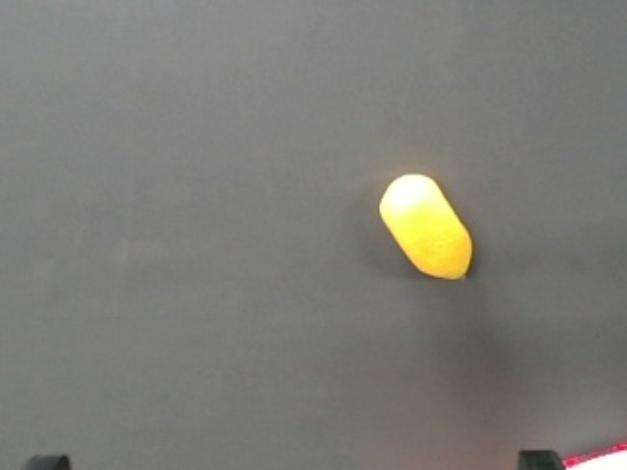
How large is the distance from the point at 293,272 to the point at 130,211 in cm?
13.2

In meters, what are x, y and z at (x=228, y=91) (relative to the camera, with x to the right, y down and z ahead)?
(-0.062, -0.106, 0.562)

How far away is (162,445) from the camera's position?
62.3cm

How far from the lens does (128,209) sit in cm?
58.4

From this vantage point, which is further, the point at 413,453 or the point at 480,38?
the point at 413,453

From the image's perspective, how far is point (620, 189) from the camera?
569 mm

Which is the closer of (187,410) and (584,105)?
(584,105)

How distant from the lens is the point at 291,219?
58.1 centimetres

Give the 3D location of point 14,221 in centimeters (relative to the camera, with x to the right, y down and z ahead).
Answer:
(-22.7, -1.1, 58.9)

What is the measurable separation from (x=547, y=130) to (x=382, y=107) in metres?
0.125

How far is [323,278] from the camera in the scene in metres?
0.591

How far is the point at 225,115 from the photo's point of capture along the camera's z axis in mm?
566

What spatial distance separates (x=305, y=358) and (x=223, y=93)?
21.5cm

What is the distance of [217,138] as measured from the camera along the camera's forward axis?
22.45 inches

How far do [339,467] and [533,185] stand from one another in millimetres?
272

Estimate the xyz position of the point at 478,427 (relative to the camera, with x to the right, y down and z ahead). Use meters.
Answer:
(0.132, 0.154, 0.609)

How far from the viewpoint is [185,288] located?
23.42 inches

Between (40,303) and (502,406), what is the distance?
37.1 cm

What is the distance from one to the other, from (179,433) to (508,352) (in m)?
0.269

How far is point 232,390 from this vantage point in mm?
611
